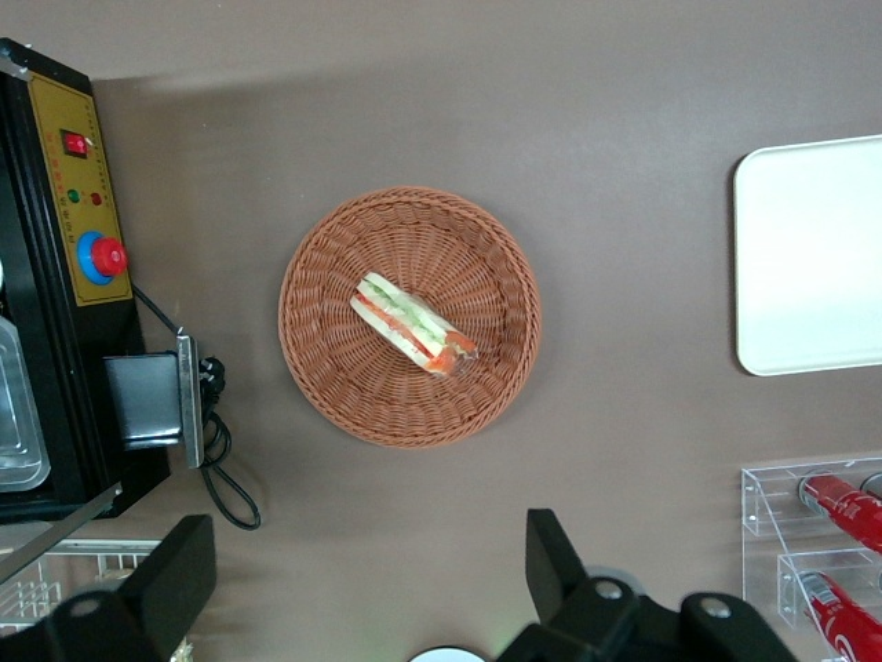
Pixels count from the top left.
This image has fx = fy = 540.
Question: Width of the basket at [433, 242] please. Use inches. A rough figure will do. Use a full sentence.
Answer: The real-world width of the basket at [433, 242] is close to 11 in.

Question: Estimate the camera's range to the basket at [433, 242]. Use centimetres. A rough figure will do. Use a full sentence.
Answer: From the viewpoint of this photo, the basket at [433, 242] is 63 cm away.

